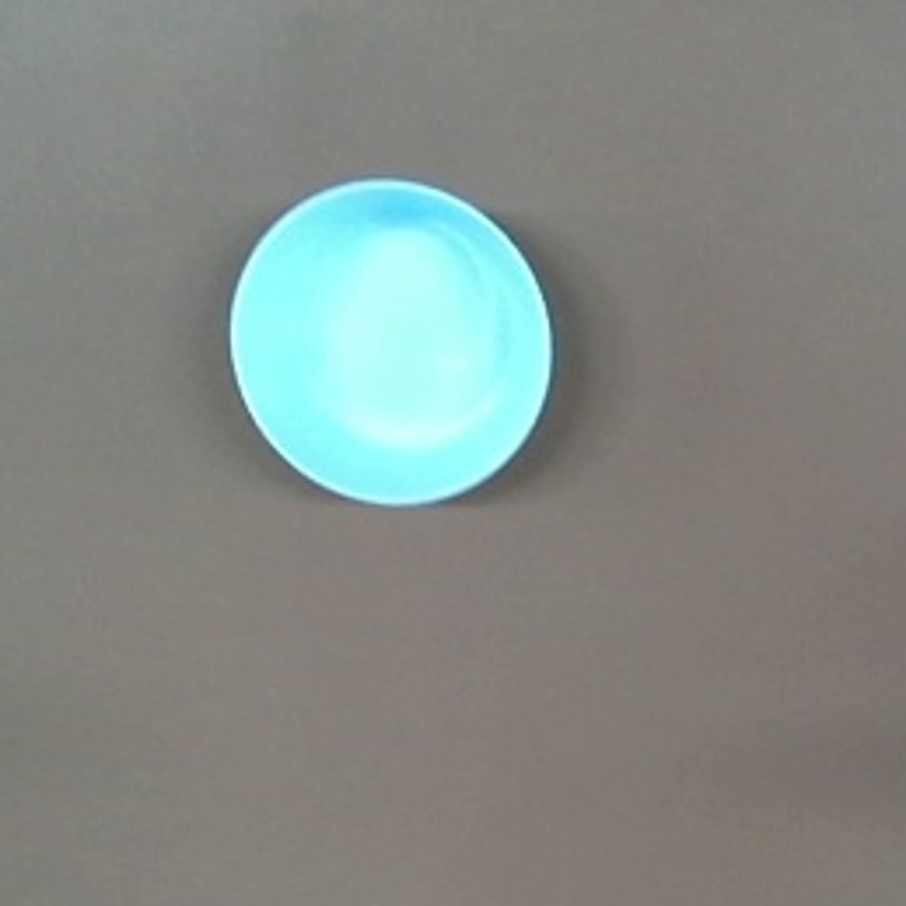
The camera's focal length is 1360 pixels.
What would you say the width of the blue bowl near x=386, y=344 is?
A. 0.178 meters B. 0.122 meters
B. 0.122 meters
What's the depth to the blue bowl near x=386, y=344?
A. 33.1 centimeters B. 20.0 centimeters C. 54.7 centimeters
C. 54.7 centimeters
